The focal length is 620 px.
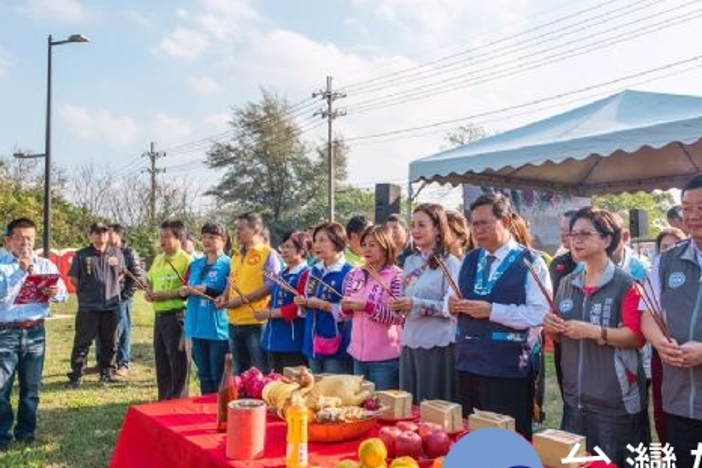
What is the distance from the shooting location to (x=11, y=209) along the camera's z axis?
67.3 feet

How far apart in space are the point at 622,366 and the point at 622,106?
367cm

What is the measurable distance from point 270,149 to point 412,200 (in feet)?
78.3

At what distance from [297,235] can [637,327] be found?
3.02 meters

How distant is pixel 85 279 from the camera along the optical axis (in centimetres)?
637

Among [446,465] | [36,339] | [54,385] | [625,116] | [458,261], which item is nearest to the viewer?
[446,465]

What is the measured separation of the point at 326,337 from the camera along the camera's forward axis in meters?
3.88

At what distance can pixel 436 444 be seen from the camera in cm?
182

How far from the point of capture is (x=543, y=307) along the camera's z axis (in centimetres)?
266

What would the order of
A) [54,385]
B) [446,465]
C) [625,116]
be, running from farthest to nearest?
[54,385] > [625,116] > [446,465]

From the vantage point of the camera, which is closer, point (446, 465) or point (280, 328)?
point (446, 465)

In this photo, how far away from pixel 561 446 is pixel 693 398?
65 cm

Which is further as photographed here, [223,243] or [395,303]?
[223,243]

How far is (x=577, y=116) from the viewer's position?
558 centimetres

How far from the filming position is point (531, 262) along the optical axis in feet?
8.82

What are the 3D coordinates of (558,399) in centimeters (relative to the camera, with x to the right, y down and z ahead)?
(187, 149, 562)

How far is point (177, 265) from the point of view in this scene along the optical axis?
5.29 metres

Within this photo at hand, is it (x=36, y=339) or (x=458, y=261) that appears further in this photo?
(x=36, y=339)

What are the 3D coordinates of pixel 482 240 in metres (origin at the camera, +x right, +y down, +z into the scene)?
(0.59, 0.03, 2.79)

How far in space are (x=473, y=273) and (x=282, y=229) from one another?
25613mm

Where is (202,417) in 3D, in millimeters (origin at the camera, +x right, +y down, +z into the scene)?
(-567, 703, 2430)

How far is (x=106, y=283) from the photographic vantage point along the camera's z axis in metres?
6.41

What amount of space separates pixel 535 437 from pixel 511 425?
0.36ft
